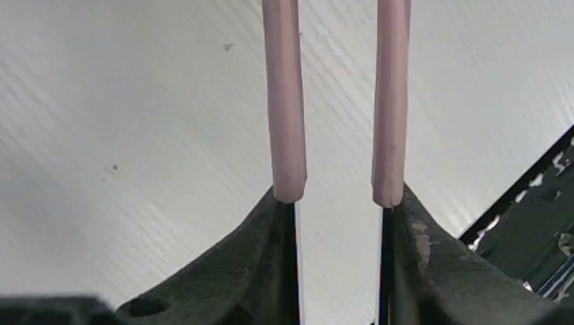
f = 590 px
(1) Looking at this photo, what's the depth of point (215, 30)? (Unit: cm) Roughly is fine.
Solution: 23cm
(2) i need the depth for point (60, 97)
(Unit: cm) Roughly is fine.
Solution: 22cm
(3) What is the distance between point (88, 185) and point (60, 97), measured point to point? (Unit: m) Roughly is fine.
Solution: 0.04m
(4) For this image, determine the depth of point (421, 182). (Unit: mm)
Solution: 281mm
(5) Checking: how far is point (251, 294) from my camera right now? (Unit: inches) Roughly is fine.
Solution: 3in
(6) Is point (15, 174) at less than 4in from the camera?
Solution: no
